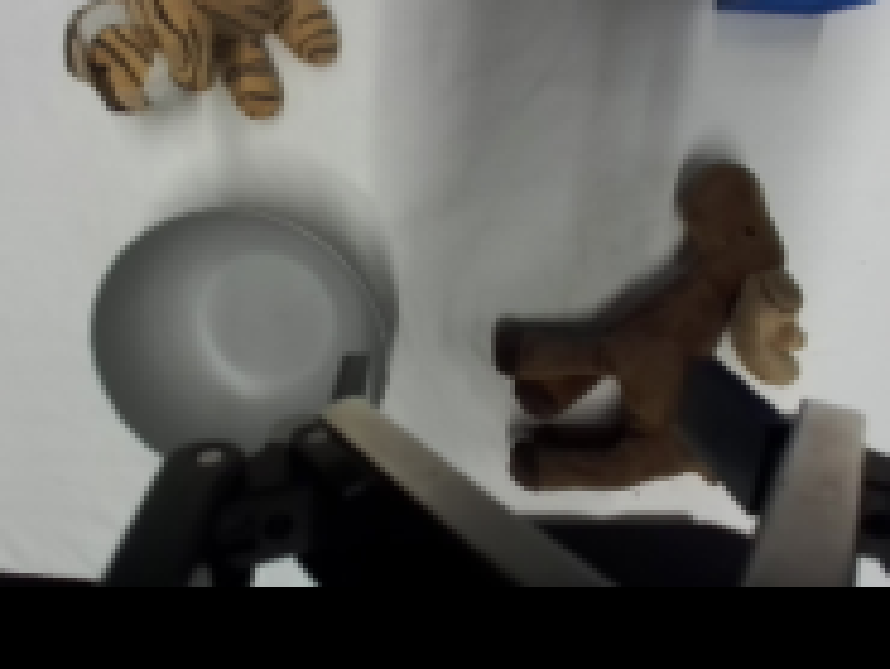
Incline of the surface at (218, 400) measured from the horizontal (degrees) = 36 deg
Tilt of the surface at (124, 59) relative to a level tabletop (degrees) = 12 deg
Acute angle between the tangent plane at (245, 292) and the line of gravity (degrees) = 89 deg
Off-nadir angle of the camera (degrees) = 20 deg
